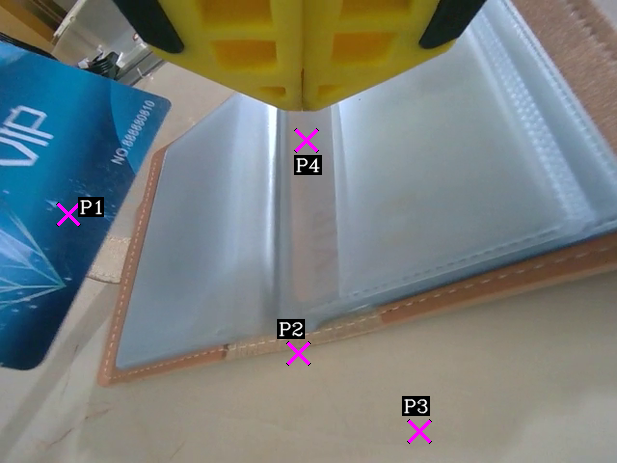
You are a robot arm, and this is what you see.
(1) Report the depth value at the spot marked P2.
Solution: About 3.6 in from the camera.
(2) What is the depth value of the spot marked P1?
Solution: Approximately 3.7 in.
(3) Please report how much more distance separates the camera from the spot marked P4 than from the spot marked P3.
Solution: That's about 1.7 in.
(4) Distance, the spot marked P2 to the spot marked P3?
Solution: Close to 1.3 in.
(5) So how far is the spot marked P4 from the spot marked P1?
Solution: Estimated: 2.6 in.
